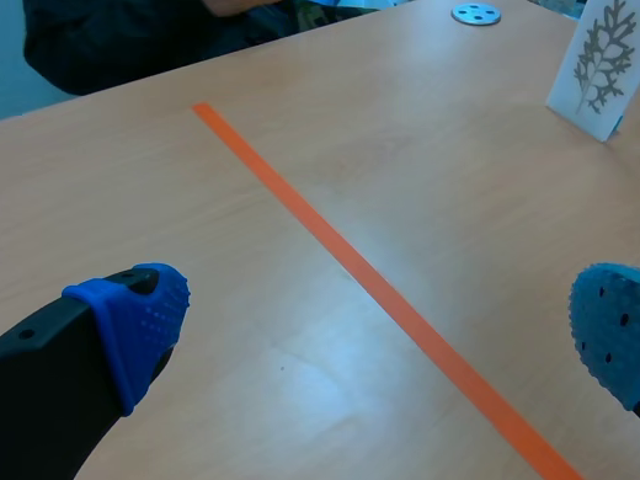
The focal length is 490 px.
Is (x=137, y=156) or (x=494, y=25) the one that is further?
(x=494, y=25)

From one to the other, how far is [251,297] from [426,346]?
136 millimetres

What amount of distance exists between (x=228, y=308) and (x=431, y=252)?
169mm

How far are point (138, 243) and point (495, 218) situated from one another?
30.9 cm

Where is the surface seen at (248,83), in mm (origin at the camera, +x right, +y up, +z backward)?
(-83, 182, -576)

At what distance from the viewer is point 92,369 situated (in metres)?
0.086

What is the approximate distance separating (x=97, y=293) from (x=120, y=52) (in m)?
0.690

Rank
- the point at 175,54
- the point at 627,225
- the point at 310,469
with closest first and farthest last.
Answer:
the point at 310,469, the point at 627,225, the point at 175,54

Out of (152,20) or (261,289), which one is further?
(152,20)

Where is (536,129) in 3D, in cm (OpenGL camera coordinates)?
(22.9, 11.7, -50.8)

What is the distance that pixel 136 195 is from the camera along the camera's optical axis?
1.487 ft

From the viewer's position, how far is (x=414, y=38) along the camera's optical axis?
0.642 meters

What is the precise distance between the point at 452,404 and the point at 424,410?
2.0 cm

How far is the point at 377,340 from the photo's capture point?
0.345m

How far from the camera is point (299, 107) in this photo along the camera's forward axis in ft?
1.778

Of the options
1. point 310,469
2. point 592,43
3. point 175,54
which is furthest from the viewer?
point 175,54

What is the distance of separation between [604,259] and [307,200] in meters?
0.258

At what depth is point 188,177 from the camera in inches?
18.41

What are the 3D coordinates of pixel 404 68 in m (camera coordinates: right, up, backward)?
(0.103, 0.208, -0.593)

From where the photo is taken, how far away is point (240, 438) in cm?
30.1

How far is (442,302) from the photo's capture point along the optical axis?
14.36 inches

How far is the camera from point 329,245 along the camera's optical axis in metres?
0.407

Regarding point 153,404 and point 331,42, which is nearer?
point 153,404
